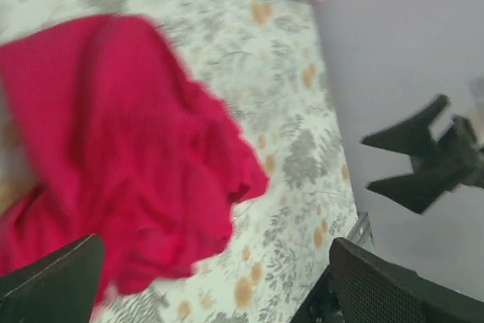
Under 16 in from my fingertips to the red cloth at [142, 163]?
Yes.
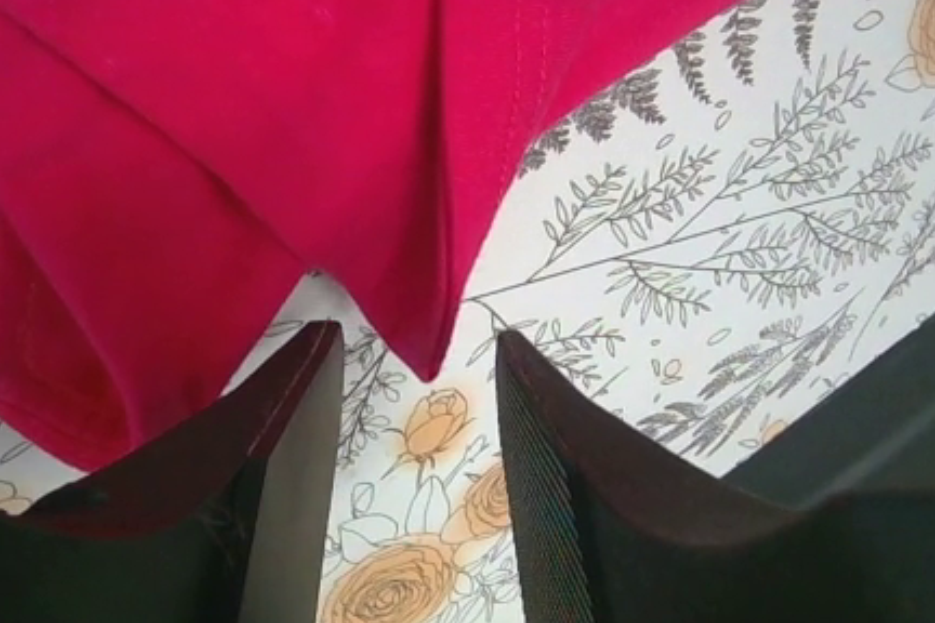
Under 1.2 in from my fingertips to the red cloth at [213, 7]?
No.
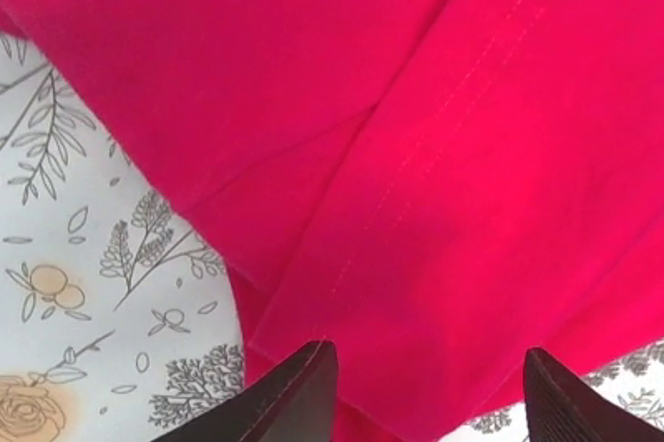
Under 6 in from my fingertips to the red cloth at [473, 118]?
Yes.
